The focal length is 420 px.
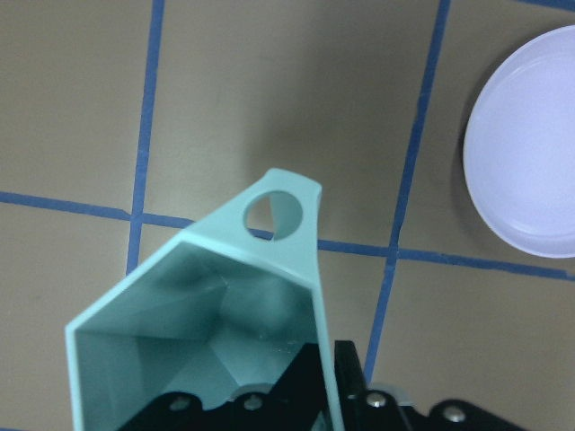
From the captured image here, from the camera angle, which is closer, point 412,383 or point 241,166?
point 241,166

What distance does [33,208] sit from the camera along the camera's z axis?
1.224 feet

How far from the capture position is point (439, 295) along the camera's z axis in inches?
16.19

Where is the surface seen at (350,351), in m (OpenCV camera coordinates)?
(0.022, 0.047, 0.147)

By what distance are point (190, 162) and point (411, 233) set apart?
21.5cm

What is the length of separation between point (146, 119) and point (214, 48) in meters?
0.09

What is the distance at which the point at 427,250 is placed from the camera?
401 millimetres

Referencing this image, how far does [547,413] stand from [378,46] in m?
0.42

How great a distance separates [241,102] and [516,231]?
0.28 metres

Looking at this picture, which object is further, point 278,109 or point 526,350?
point 526,350

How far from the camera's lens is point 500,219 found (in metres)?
0.39

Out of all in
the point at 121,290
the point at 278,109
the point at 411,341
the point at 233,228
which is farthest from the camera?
the point at 411,341

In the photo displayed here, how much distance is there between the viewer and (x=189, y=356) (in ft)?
0.65

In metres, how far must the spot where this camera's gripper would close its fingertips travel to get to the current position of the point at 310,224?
0.07

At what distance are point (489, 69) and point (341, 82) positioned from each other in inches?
5.20

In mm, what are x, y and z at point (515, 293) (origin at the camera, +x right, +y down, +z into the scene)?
(225, 76, 415)

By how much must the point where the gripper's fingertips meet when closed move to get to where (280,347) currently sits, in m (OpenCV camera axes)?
(-0.017, 0.014, 0.069)

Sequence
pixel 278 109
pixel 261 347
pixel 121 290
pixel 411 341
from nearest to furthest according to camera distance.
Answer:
pixel 121 290 < pixel 261 347 < pixel 278 109 < pixel 411 341

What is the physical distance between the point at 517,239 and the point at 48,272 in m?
0.43

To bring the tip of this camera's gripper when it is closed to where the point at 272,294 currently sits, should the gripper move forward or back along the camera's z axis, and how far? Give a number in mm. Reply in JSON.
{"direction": "forward", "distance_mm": 64}

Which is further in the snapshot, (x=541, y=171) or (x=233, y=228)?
(x=541, y=171)

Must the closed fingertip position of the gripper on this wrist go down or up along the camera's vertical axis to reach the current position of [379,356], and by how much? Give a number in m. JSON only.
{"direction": "down", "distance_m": 0.083}

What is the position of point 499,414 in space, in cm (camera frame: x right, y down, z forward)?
(22.3, 20.9, 44.0)

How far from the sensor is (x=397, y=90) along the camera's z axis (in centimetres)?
37.0

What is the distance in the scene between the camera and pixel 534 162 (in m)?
0.38

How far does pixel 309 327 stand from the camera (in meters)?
0.23

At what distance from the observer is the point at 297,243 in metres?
0.18
